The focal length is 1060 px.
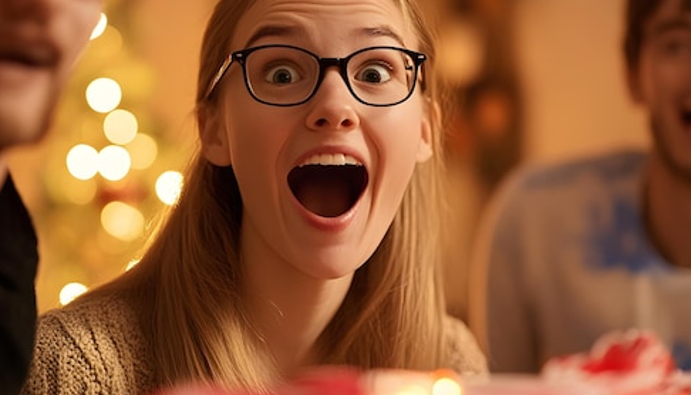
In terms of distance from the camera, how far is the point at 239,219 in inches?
43.6

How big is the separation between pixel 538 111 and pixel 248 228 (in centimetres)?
263

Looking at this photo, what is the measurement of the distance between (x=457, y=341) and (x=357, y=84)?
0.42m

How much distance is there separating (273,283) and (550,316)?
0.84 meters

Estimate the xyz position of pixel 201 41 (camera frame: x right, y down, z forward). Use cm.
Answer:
(-15, -16, 112)

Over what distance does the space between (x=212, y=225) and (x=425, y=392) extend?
571 millimetres

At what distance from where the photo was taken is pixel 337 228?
0.95 m

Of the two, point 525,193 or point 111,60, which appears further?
point 111,60

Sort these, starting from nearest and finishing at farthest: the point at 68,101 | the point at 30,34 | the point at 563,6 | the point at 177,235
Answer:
the point at 30,34
the point at 177,235
the point at 68,101
the point at 563,6

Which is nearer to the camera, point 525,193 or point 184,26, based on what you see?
point 525,193

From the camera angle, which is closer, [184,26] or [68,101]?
[68,101]

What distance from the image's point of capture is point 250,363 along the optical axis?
0.99 meters

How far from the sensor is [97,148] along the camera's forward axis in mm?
2792

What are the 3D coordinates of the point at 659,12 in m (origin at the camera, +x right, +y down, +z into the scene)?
(0.48, -0.28, 1.62)

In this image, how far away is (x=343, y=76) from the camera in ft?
3.08

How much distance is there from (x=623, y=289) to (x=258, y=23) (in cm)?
95

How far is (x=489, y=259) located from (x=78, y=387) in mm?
1003

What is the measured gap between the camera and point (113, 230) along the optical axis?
279 cm

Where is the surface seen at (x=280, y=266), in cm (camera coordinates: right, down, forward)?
(-6, 7, 102)

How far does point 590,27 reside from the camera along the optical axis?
351 centimetres

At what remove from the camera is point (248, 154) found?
3.17 feet

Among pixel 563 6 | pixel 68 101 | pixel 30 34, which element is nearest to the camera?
pixel 30 34

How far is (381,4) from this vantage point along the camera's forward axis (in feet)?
3.26
